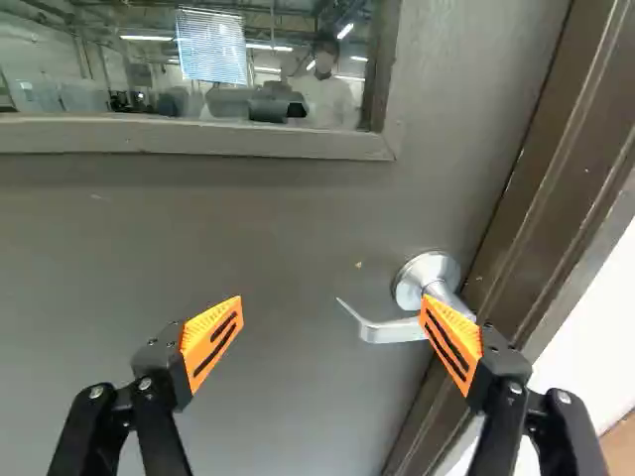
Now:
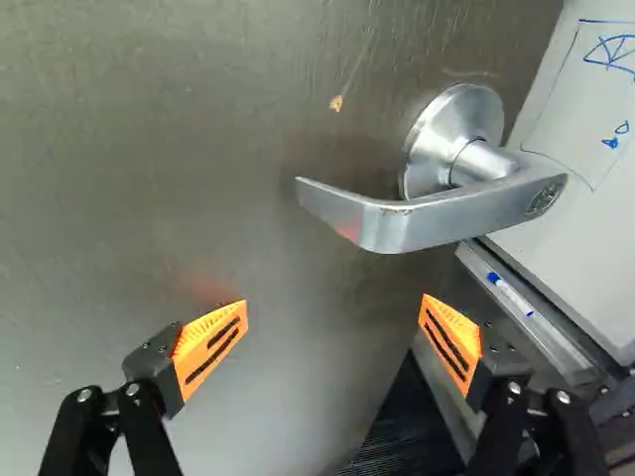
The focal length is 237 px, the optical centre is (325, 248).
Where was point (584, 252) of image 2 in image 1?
hidden
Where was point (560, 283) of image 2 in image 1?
hidden
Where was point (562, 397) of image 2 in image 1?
on the gripper
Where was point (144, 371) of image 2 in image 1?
on the gripper
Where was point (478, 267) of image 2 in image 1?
hidden
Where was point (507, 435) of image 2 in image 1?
on the gripper
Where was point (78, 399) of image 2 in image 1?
on the gripper
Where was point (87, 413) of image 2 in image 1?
on the gripper
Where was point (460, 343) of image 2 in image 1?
on the gripper
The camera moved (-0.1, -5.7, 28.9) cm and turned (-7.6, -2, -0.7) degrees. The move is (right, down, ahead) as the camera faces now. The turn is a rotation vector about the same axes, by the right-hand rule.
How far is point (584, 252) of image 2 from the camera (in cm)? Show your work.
Match in image 1: hidden, so can't triangulate
Depth by eye ≈ 41.8 cm
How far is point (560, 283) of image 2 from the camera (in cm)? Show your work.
Match in image 1: hidden, so can't triangulate
Depth by eye ≈ 46.4 cm
